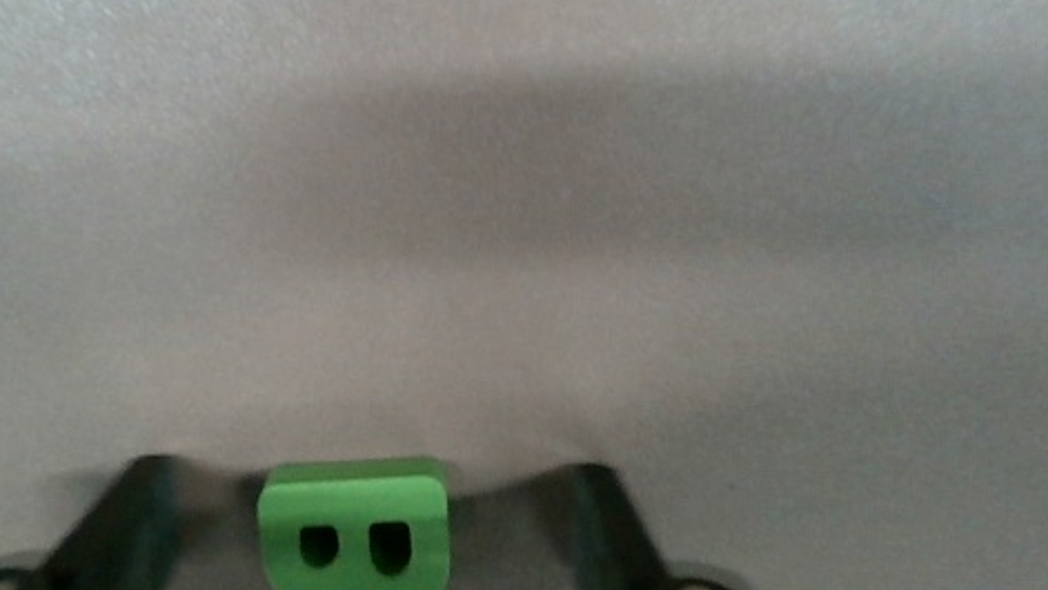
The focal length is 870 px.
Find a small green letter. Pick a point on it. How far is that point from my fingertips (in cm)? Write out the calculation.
Where the fingertips would meet: pixel (373, 518), depth ≈ 16.4 cm
Small green letter: pixel (354, 528), depth ≈ 13.9 cm
Ahead = object depth − fingertip depth = 13.9 − 16.4 = -2.5 cm
Right of the fingertips ≈ -0.1 cm
Down from the fingertips ≈ -0.8 cm
Total distance = √(ahead² + right² + down²) = √((-2.5)² + (-0.1)² + (-0.8)²) = 2.6 cm
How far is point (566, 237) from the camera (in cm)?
14.1
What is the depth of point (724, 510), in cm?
14.8
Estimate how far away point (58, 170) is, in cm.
14.0
